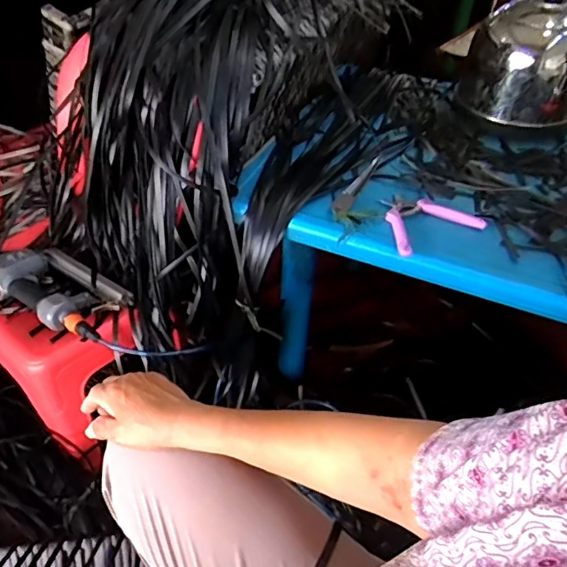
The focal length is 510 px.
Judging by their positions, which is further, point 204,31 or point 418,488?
point 204,31

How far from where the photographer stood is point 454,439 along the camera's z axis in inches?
13.93

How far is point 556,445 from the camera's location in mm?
240

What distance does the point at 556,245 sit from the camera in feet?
2.389

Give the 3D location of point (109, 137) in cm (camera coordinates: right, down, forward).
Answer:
(-27.6, -22.8, 79.0)

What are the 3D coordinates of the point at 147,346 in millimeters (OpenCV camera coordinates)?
(-222, 103, 804)

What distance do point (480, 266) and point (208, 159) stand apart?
0.395m

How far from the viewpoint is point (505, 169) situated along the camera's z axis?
2.862 feet

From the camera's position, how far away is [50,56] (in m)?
0.875

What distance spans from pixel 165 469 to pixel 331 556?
0.188 meters

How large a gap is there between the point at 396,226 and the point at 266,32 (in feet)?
1.105

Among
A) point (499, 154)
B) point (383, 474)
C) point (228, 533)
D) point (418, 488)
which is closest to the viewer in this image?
point (418, 488)

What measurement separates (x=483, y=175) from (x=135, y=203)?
0.567m

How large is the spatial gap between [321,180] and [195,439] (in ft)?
1.542

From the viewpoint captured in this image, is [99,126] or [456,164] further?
[456,164]

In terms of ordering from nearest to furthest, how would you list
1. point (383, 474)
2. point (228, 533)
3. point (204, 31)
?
point (383, 474) < point (228, 533) < point (204, 31)

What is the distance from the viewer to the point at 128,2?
77.8 cm

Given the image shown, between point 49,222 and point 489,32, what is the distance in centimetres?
85.3

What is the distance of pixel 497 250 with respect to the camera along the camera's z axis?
0.709 metres

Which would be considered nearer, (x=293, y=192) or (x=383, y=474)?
(x=383, y=474)

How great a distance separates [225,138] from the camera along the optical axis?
71.2 cm

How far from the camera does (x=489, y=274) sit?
26.78 inches

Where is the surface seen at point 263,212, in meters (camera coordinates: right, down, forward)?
(-0.032, -0.107, 0.775)
